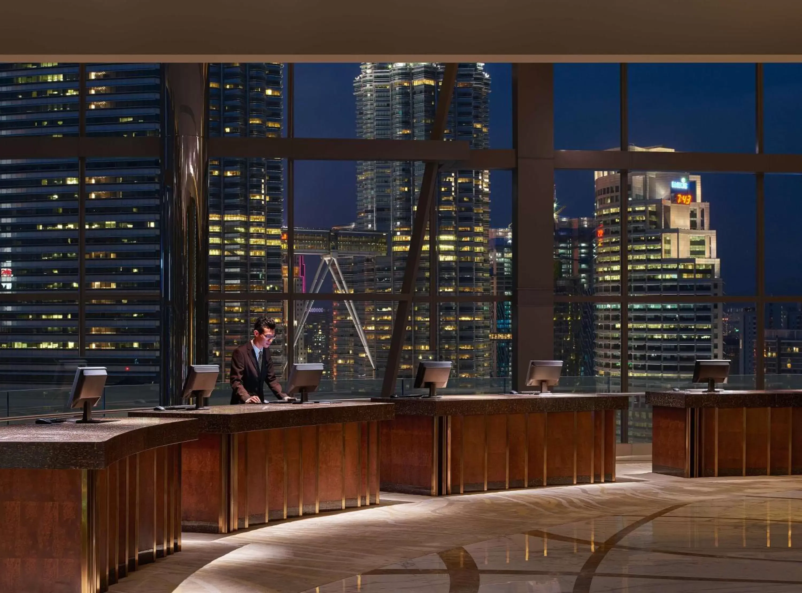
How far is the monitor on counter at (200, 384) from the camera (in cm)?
780.5
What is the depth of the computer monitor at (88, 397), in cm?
661.3
